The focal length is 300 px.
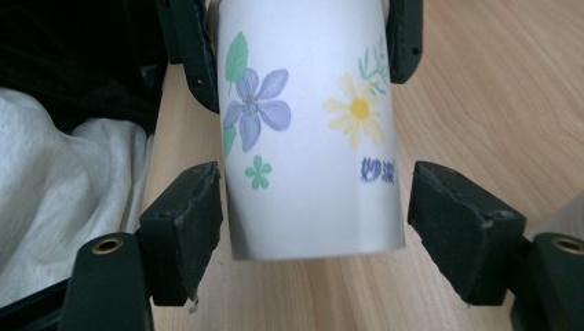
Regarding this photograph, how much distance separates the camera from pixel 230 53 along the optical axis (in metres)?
0.09

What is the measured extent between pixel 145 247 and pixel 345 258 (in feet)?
0.45

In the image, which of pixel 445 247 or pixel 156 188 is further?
pixel 156 188

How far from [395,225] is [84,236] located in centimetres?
19.0

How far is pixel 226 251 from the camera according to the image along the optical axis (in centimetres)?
19.5

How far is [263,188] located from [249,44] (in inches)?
1.59

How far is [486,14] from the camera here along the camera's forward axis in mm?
284

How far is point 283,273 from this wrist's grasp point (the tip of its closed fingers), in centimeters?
9.1

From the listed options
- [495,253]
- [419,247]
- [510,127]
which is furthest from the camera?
[510,127]

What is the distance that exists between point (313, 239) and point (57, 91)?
268 mm

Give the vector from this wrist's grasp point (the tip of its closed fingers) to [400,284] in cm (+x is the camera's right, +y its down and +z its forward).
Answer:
(5.2, 6.0, 5.4)

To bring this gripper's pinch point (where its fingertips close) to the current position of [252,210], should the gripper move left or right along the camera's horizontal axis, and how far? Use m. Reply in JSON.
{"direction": "left", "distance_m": 0.019}

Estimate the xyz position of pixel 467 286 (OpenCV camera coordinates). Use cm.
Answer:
(4.2, 2.9, 7.0)

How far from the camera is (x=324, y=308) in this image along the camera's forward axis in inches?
6.54

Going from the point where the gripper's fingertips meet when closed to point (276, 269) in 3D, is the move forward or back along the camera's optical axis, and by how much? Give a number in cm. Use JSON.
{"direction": "forward", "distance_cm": 7.0}

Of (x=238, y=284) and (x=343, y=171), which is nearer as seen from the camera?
(x=343, y=171)

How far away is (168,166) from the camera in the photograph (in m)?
0.24

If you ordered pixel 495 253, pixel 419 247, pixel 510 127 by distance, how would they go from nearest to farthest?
pixel 495 253
pixel 419 247
pixel 510 127

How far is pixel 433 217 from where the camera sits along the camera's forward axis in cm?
8.3

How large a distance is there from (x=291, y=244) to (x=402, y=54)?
0.08m

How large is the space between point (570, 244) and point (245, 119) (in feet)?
0.26

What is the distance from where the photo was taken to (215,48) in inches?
3.88

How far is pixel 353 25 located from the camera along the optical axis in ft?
0.28

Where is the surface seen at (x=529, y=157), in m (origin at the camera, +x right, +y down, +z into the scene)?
(0.156, -0.005, 0.195)

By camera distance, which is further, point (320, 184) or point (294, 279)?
point (294, 279)

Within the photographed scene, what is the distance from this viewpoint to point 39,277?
0.15 m

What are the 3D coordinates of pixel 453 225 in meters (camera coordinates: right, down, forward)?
(0.041, 0.015, 0.074)
